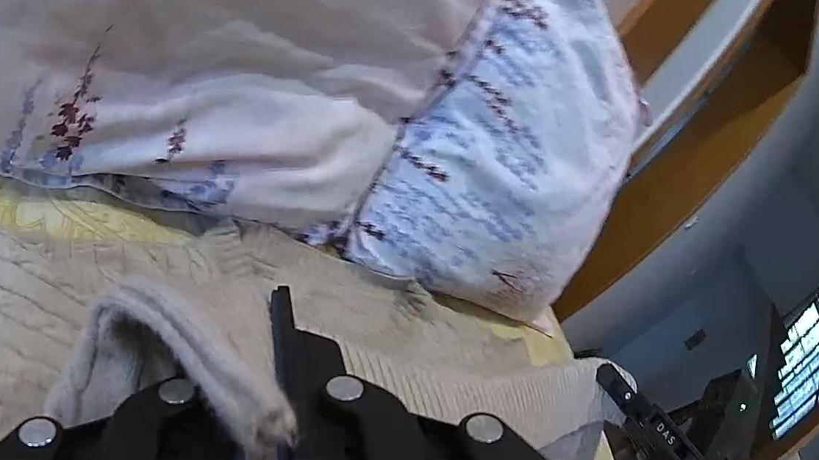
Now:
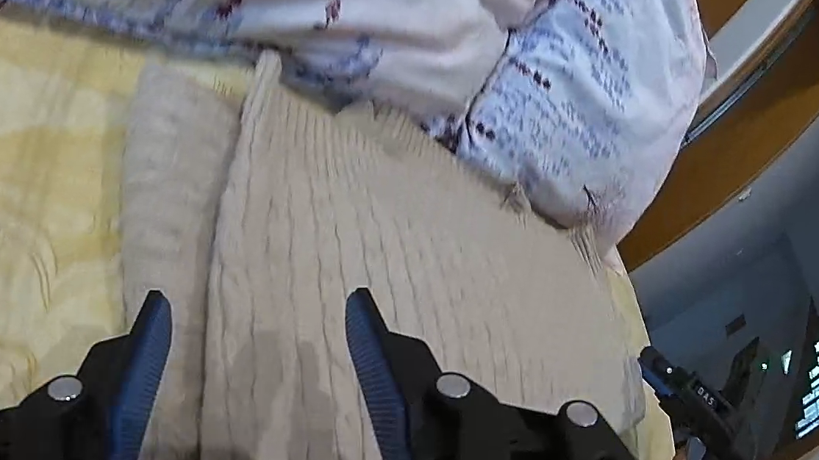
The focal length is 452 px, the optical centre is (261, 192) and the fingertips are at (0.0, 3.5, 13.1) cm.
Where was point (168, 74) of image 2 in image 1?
out of view
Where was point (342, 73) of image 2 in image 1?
[199, 199]
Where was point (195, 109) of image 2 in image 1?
[20, 270]
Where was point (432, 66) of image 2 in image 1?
[299, 183]
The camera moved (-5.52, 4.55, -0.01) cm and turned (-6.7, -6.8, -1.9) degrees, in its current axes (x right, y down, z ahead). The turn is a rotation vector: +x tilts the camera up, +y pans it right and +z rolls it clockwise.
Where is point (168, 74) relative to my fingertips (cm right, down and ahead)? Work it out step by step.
Match in image 1: out of view, so can't triangulate
Depth ~ 20.4 cm
Right of the camera ~ -4.3 cm
Down from the camera ~ -5.5 cm
From the fingertips = (right, down, depth) - fingertips = (-4.3, -5.5, 20.4) - (0.0, 3.5, 13.1) = (-4.3, -9.0, 7.3) cm
Between the fingers? no
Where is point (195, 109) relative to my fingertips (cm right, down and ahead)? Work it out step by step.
Match in image 1: (20, 270)
Lens distortion: too large to triangulate
Depth ~ 20.0 cm
Right of the camera ~ -3.0 cm
Down from the camera ~ -3.8 cm
From the fingertips = (right, down, depth) - fingertips = (-3.0, -3.8, 20.0) - (0.0, 3.5, 13.1) = (-3.0, -7.3, 6.9) cm
Between the fingers? no
